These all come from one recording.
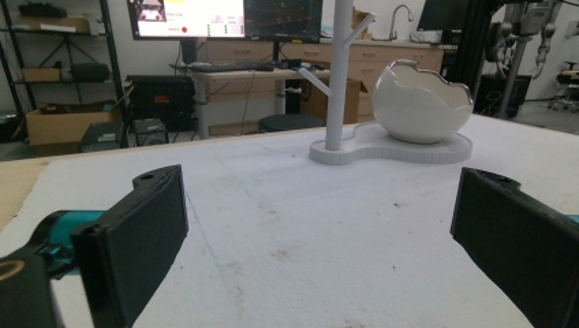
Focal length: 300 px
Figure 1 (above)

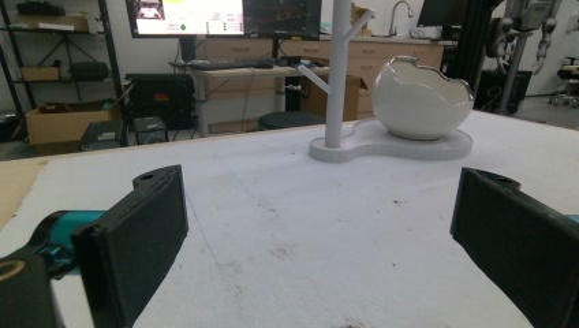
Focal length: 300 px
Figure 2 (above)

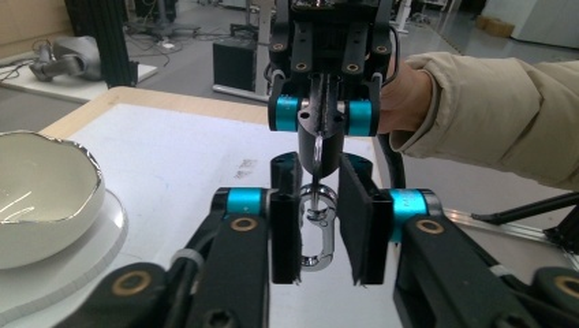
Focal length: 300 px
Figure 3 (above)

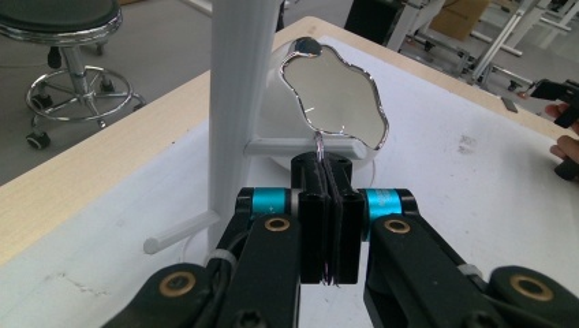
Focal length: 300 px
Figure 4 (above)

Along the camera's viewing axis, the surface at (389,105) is 441 mm out.
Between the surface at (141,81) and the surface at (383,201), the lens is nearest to the surface at (383,201).
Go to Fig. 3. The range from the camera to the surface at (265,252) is 65 mm.
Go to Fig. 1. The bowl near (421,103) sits 365 mm from the camera.
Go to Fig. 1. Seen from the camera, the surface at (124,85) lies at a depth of 2578 mm.
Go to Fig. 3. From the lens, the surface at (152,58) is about 2601 mm away.
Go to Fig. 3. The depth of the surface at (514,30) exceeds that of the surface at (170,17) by 590 mm.
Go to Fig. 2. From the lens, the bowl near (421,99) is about 364 mm away.
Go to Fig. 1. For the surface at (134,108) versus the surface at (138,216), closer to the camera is the surface at (138,216).
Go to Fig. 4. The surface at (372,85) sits 299 mm from the camera.
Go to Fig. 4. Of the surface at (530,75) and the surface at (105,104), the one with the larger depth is the surface at (530,75).
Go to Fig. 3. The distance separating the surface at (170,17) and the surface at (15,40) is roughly 1712 mm.
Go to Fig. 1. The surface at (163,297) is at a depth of 165 mm.
